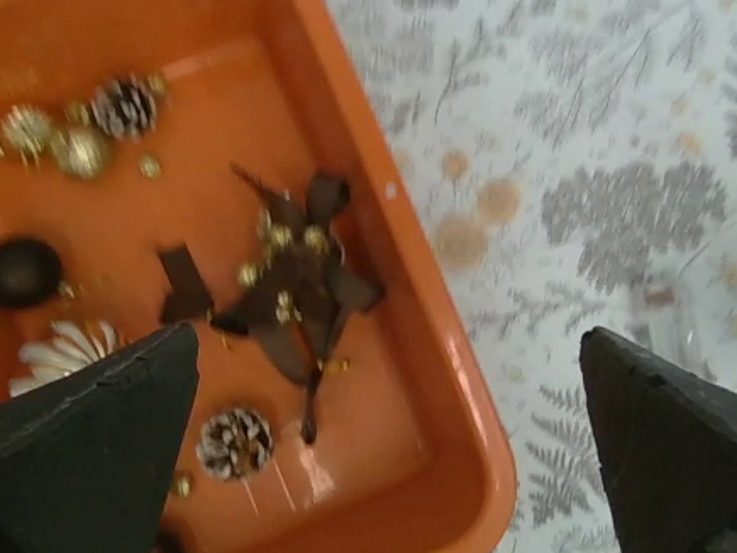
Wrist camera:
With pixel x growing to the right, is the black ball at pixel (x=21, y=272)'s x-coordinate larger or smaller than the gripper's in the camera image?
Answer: smaller
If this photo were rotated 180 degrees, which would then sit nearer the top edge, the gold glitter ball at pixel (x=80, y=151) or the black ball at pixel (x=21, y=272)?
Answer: the black ball
